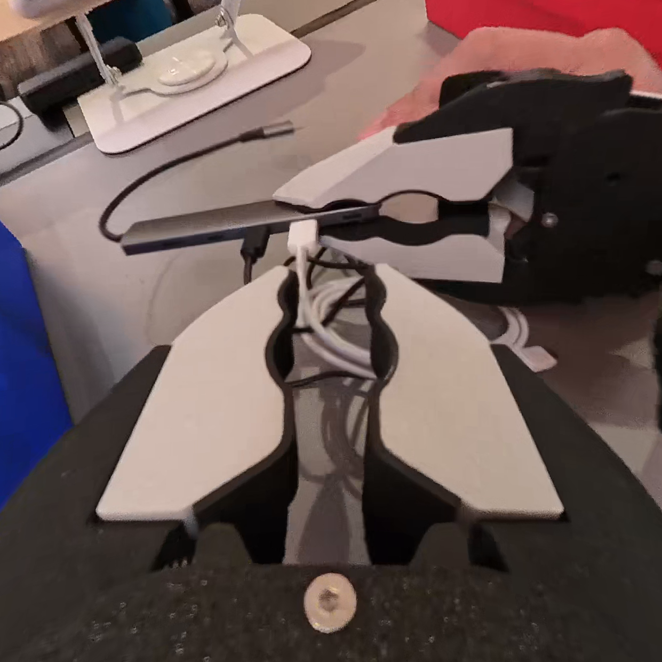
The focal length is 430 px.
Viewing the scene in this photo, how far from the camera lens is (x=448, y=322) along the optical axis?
100 mm

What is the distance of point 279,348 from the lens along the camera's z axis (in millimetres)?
99

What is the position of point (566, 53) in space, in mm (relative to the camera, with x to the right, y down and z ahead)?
(87, -103, 150)

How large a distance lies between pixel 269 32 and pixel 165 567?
0.53m

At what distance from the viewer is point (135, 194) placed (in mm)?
345

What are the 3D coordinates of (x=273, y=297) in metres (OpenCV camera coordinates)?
(-0.014, -0.009, 0.110)

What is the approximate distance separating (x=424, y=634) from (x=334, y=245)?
0.16m

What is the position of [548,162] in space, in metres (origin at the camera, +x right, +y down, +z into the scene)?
(0.074, -0.058, 0.141)

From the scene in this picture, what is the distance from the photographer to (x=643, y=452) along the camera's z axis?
0.18m

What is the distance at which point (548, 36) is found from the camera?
0.15 m

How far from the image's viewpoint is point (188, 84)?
411 mm

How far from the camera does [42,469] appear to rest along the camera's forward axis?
70 mm

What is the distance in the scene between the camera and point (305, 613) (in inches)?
2.00

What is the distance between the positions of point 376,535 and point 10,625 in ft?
0.50

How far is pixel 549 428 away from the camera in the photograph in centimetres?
7.6
